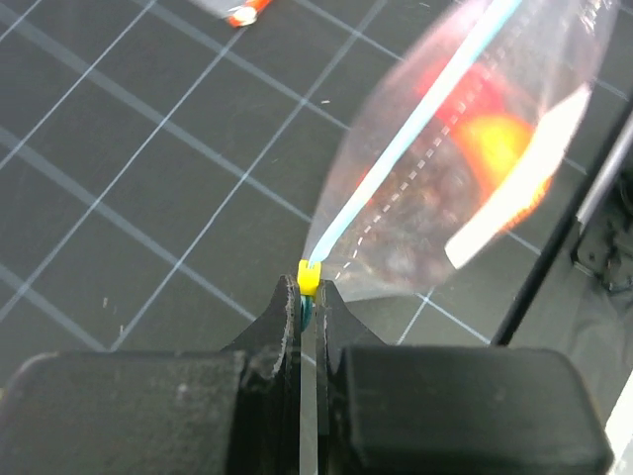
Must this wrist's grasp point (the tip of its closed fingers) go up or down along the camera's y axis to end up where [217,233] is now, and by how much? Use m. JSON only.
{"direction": "up", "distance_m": 0.025}

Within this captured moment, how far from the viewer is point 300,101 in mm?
412

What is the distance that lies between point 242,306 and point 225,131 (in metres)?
0.18

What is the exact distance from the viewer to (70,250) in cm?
37.5

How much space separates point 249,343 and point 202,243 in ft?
1.02

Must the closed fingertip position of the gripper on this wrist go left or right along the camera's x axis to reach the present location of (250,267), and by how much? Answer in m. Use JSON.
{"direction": "left", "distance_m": 0.061}

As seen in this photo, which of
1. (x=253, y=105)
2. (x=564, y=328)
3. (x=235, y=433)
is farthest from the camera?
(x=253, y=105)

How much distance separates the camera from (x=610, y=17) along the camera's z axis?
43.8cm

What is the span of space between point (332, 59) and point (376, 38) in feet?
0.19

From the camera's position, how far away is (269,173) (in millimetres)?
394

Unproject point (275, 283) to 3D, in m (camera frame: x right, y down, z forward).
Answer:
(-0.040, 0.042, 0.371)

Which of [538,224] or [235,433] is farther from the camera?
[538,224]

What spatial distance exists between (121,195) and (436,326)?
33.5cm

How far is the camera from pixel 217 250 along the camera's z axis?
377 millimetres

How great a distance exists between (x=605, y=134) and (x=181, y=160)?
0.45 m

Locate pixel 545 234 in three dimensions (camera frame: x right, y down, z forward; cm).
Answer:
(22.7, -0.6, 38.4)

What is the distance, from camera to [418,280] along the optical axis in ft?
1.22

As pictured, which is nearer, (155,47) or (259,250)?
(259,250)

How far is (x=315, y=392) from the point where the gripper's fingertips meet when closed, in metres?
0.23

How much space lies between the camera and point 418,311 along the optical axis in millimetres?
367

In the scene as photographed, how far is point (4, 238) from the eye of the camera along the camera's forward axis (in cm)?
37.7

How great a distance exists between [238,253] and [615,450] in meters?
0.38

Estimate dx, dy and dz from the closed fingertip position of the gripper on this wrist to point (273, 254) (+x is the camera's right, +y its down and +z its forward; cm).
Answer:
(-3.9, -0.4, 22.7)

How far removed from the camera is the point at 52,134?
1.318 ft

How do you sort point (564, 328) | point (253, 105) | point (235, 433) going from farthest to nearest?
point (253, 105) → point (564, 328) → point (235, 433)

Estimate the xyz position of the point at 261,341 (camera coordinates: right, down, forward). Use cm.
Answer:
(-1.2, 2.2, 8.5)

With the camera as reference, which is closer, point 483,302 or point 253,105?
point 483,302
